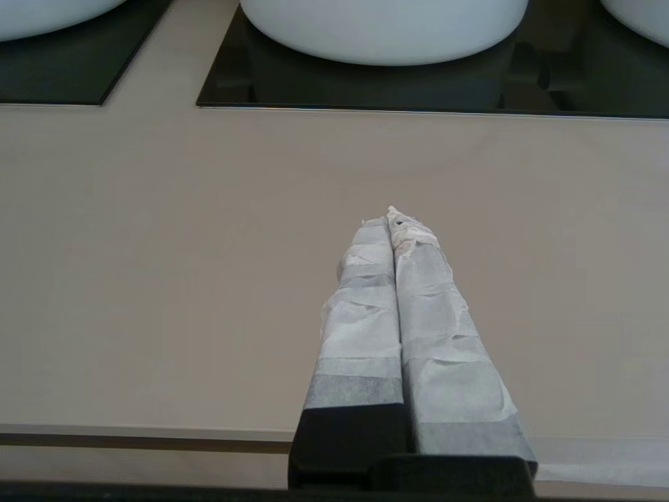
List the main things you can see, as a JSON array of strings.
["gripper fingers wrapped in pale tape", "beige countertop", "glossy black panels", "rounded white objects"]
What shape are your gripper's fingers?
They are long and narrow, tapering towards their tips.
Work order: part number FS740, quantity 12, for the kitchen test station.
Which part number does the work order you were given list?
The work order lists part number FS740.
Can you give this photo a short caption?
Taped gripper over a beige countertop
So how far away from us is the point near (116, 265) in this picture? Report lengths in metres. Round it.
0.28
